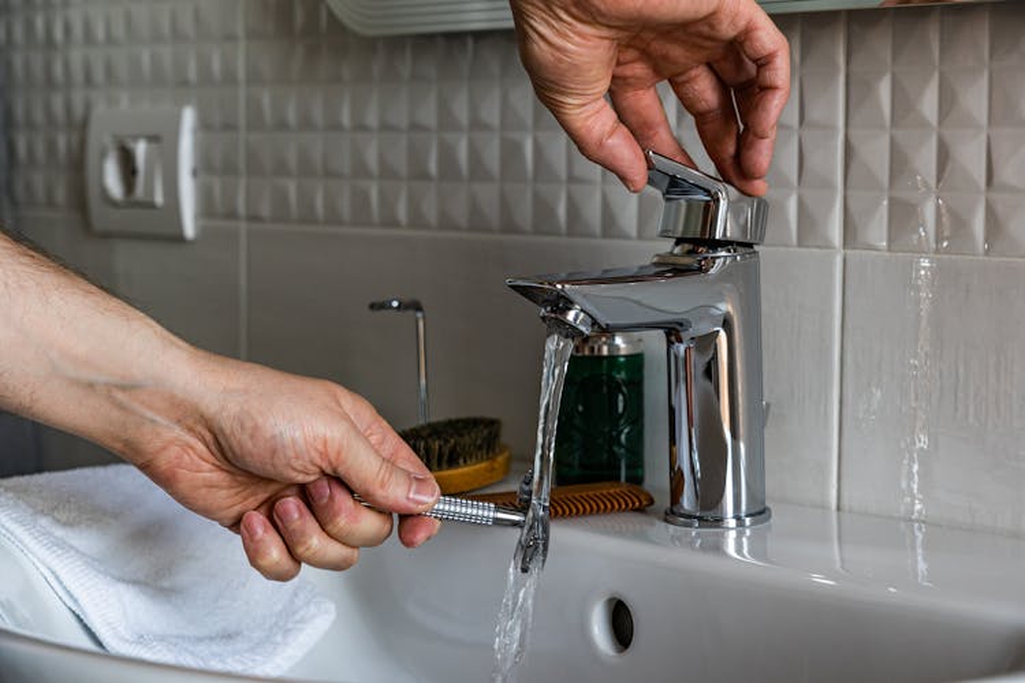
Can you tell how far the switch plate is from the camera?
The switch plate is at a depth of 141.5 centimeters.

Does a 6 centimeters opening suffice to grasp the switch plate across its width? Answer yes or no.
No.

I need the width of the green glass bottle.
Width-wise, the green glass bottle comes in at 4.7 centimeters.

